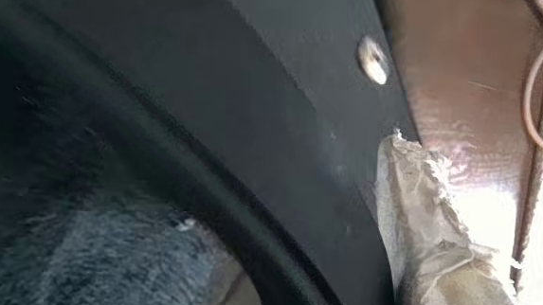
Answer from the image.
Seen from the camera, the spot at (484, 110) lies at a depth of 0.607 m.
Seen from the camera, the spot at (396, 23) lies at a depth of 0.501 m.
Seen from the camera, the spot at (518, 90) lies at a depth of 0.645 m.
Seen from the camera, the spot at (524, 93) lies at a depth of 0.649 m.
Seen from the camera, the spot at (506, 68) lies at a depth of 0.626 m.
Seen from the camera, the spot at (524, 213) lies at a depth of 0.683 m.
